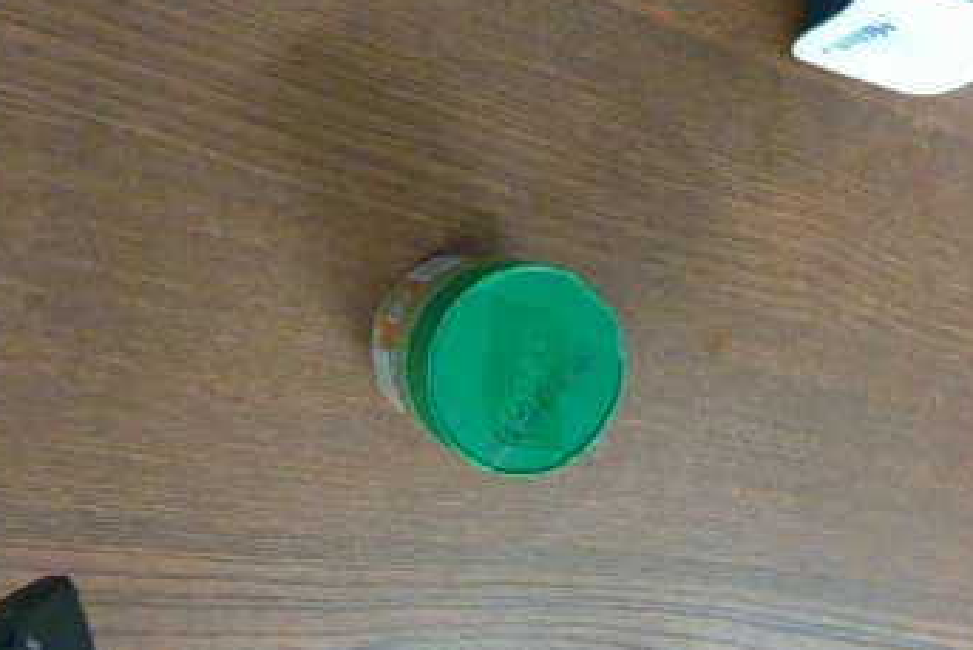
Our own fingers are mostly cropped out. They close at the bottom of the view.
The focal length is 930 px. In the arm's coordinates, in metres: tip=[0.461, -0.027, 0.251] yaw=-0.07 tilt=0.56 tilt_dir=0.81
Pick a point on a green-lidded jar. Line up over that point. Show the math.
Green-lidded jar: at (497, 327)
Going straight down, the gripper lands at: (285, 365)
Error right in the picture ≈ 0.053 m
Error up in the picture ≈ 0.018 m
Picture right, in the arm's axes = (cos(yaw), sin(yaw)) = (cos(-0.07), sin(-0.07)) = (0.998, -0.070)
Picture up, in the arm's axes = (-sin(yaw), cos(yaw)) = (0.070, 0.998)
Move = error right * picture right + error up * picture up = 0.053 * (0.998, -0.070) + 0.018 * (0.070, 0.998) = (0.054, 0.014) m
Target = tip + move = (0.461, -0.027) + (0.054, 0.014) = (0.515, -0.013) m
Length of the move = sqrt(0.054^2 + 0.014^2) = 0.056 m
Lined up before moving (within 0.02 m)? 0.056 >= 0.02, so no
